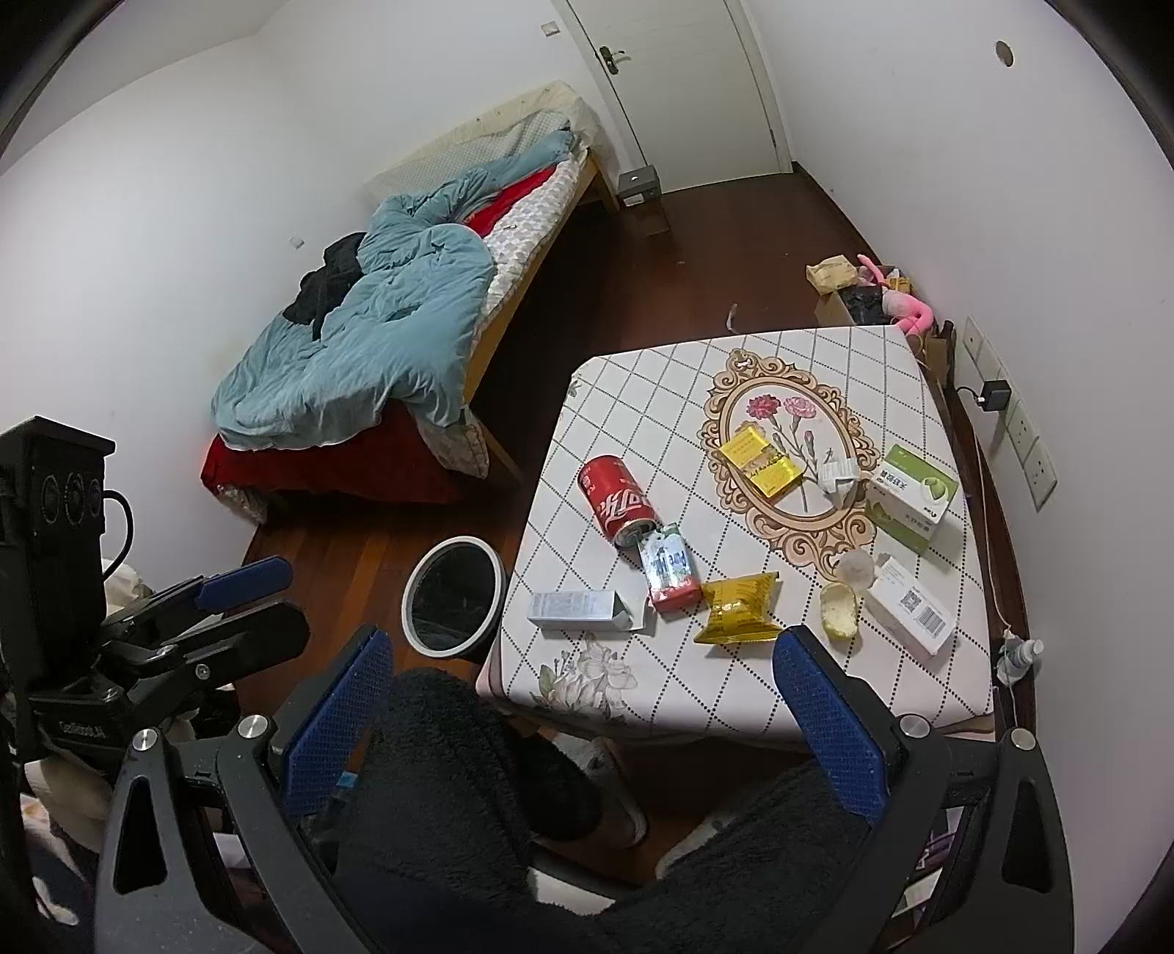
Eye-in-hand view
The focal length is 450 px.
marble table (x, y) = no marble table in view
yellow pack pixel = column 759, row 459
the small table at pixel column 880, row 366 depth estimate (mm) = 520
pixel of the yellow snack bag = column 739, row 607
